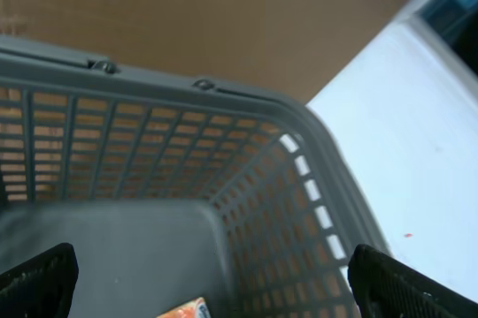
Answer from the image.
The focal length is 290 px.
How far to go forward till I'm level with the basket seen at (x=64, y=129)?
Answer: 20.2 cm
gripper to the basket: go left or go right?
Answer: Left
